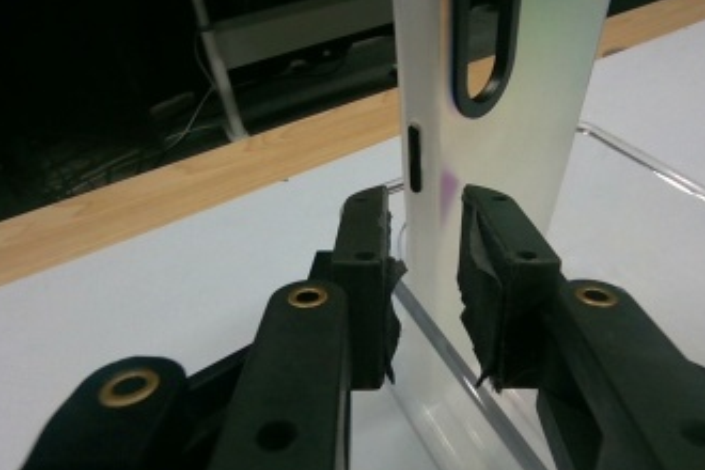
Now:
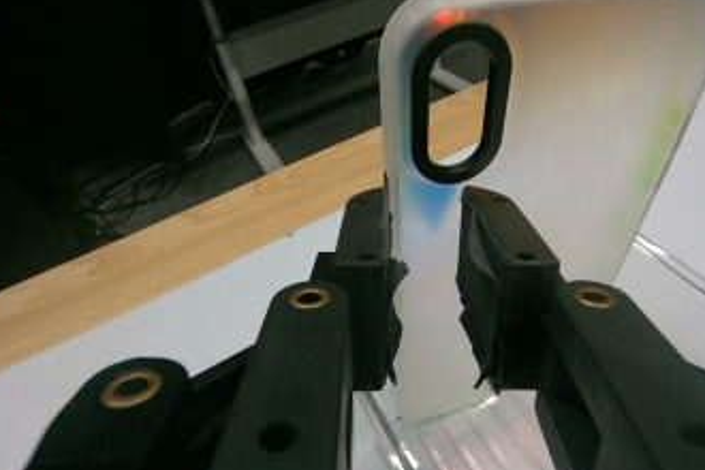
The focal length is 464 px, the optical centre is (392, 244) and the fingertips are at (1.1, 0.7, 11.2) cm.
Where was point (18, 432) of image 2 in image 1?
out of view
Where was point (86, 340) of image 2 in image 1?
[75, 266]
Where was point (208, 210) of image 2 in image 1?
[199, 163]
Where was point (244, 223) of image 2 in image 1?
[237, 174]
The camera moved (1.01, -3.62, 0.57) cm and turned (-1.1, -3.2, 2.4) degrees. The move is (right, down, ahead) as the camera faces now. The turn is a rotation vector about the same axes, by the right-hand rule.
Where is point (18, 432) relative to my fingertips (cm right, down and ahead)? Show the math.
Same point in image 1: out of view, so can't triangulate
Estimated depth ≈ 20.1 cm
Right of the camera ≈ -16.4 cm
Down from the camera ≈ 8.2 cm
From the fingertips = (right, down, depth) - fingertips = (-16.4, 8.2, 20.1) - (1.1, 0.7, 11.2) = (-17.5, 7.5, 8.9) cm
Between the fingers? no
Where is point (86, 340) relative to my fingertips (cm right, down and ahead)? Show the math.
Same point in image 1: (75, 266)
Lens distortion: small
Corrected for the turn = (75, 266) rotated by (1.1, 3.2, -2.4) degrees = (113, 269)
Parallax in y = 269 - 340 = -71 px
Pixels from centre = 269 - 244 = 25 px
Depth = (focal length · move down - pixels from centre · move ahead) / parallax = (464 · (-3.62) - 25 · 0.57) / (-71) = (-1679.68 - 14.25) / (-71) = -1693.93 / (-71) = 23.9 cm
Right of the camera ≈ -16.0 cm
Down from the camera ≈ 5.0 cm
From the fingertips = (right, down, depth) - fingertips = (-16.0, 5.0, 23.9) - (1.1, 0.7, 11.2) = (-17.1, 4.3, 12.7) cm
Between the fingers? no
